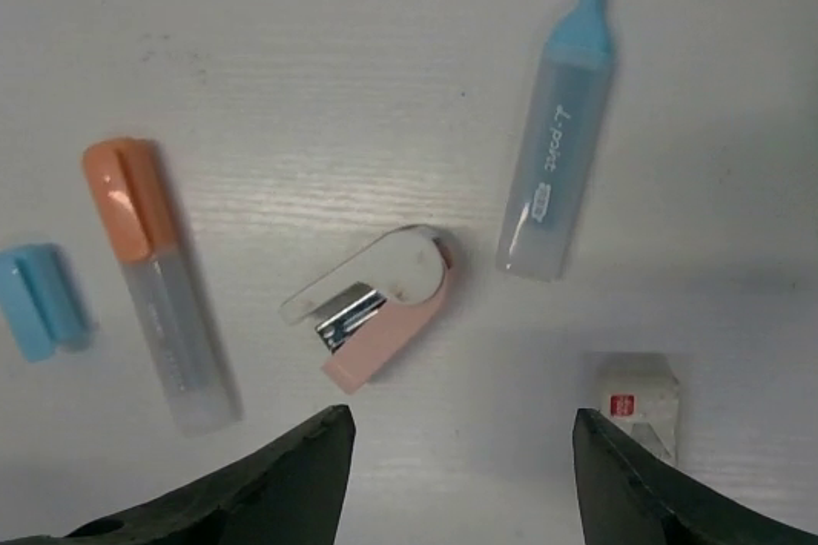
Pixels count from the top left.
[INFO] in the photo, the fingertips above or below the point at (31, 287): below
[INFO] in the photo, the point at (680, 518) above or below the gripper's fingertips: below
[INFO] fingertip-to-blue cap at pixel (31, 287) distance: 198 millimeters
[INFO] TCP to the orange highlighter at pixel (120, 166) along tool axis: 107 millimeters
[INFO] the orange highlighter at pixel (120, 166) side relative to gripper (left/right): left
